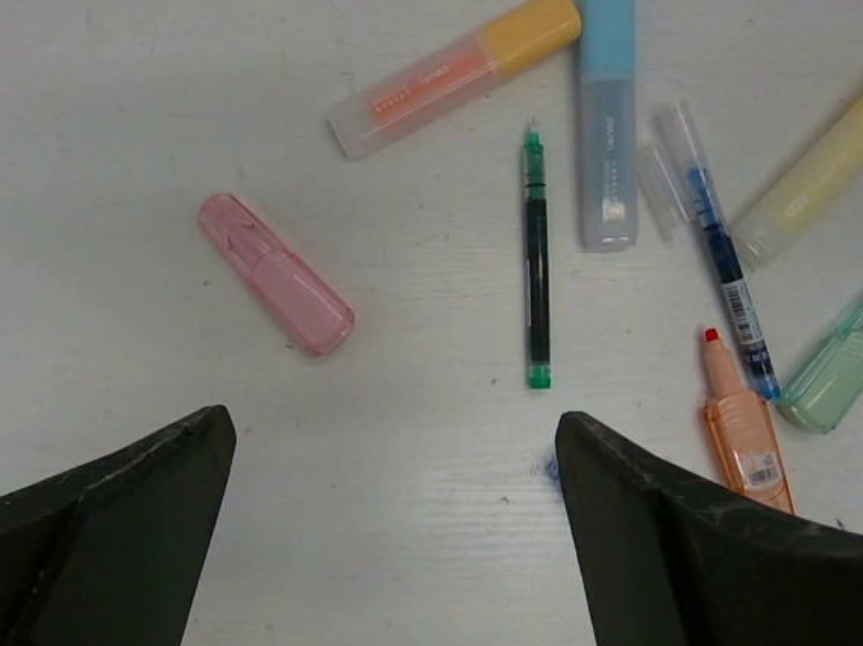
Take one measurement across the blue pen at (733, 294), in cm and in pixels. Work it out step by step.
Real size ~ 14.4 cm
Opposite edges: (668, 105), (769, 399)
Apparent size = sqrt((769 - 668)**2 + (399 - 105)**2) = 311 px
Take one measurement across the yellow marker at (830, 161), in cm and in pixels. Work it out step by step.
Real size ~ 2.2 cm
Opposite edges: (815, 146), (849, 180)
Apparent size = sqrt((849 - 815)**2 + (180 - 146)**2) = 48 px
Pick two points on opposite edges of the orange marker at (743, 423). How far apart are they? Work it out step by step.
Real size ~ 2.8 cm
Opposite edges: (709, 435), (770, 415)
Apparent size = sqrt((770 - 709)**2 + (435 - 415)**2) = 64 px
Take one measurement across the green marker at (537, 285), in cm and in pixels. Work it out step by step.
Real size ~ 12.3 cm
Opposite edges: (534, 120), (539, 388)
Apparent size = sqrt((539 - 534)**2 + (388 - 120)**2) = 268 px
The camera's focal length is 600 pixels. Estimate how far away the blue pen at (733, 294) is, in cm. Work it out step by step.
Depth = focal length * real size / apparent size = 600 * 14.4 / 311 = 27.8 cm
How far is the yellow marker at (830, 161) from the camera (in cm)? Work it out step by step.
Depth = focal length * real size / apparent size = 600 * 2.2 / 48 = 27.5 cm
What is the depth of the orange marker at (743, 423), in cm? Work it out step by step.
Depth = focal length * real size / apparent size = 600 * 2.8 / 64 = 26.2 cm
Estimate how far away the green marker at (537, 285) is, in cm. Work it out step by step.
Depth = focal length * real size / apparent size = 600 * 12.3 / 268 = 27.5 cm
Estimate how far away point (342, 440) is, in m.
0.274
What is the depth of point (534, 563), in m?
0.277
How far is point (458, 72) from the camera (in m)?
0.257
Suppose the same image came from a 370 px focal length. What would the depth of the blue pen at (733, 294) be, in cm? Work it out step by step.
Depth = focal length * real size / apparent size = 370 * 14.4 / 311 = 17.1 cm
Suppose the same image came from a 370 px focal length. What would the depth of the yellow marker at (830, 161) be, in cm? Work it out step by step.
Depth = focal length * real size / apparent size = 370 * 2.2 / 48 = 17.0 cm
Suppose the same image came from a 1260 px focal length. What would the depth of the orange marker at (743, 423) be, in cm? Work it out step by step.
Depth = focal length * real size / apparent size = 1260 * 2.8 / 64 = 55.1 cm
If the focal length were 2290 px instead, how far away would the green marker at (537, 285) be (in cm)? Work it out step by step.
Depth = focal length * real size / apparent size = 2290 * 12.3 / 268 = 105.1 cm
